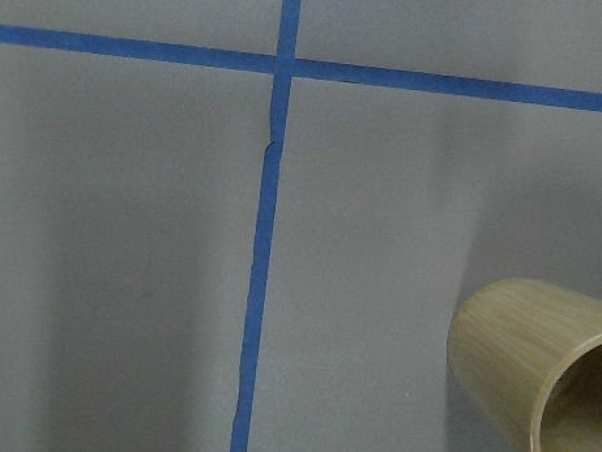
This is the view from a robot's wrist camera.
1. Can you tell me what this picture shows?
A grey surface marked with crossing blue lines, with a hollow, light wood-coloured cup lying partly in view at the lower right.
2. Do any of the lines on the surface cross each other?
Yes, they do.
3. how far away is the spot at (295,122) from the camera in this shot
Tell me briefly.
Depth: 13.5 inches.
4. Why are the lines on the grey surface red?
The lines on the surface are actually blue, not red.
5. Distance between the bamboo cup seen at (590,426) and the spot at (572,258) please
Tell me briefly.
That's roughly 3.7 inches.
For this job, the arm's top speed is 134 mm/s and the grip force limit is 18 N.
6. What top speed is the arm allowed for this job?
The arm's top speed for this job is 134 mm/s.
